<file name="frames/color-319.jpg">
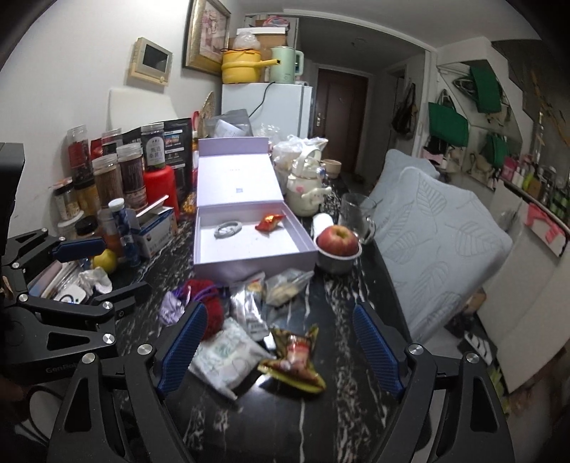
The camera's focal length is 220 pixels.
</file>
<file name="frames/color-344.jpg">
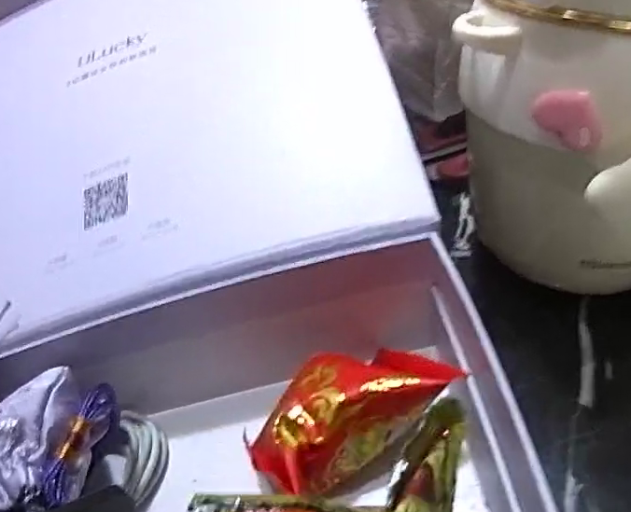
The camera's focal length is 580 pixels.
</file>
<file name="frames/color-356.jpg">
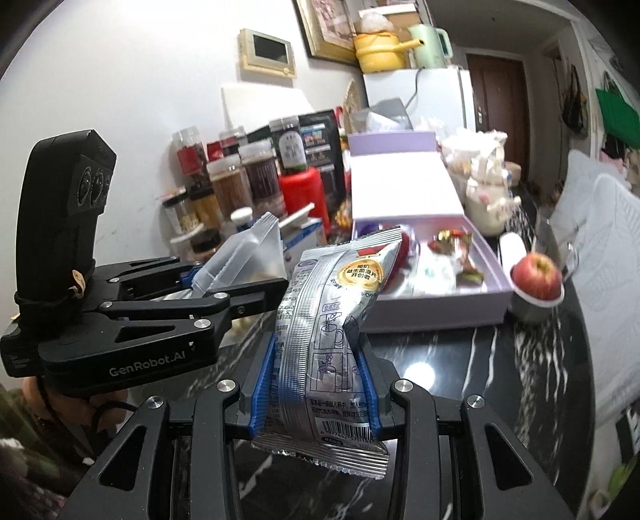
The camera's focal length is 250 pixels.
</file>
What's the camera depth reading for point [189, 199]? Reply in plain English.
Estimated at 44.6 centimetres.
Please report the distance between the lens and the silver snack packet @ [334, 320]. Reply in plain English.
Looks like 9.2 centimetres.
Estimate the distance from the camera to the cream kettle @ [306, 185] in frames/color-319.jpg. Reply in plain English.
Looks like 55.4 centimetres.
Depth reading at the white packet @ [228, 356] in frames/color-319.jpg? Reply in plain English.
About 23.2 centimetres.
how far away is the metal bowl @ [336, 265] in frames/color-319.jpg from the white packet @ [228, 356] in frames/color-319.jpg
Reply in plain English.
I'd say 25.1 centimetres.
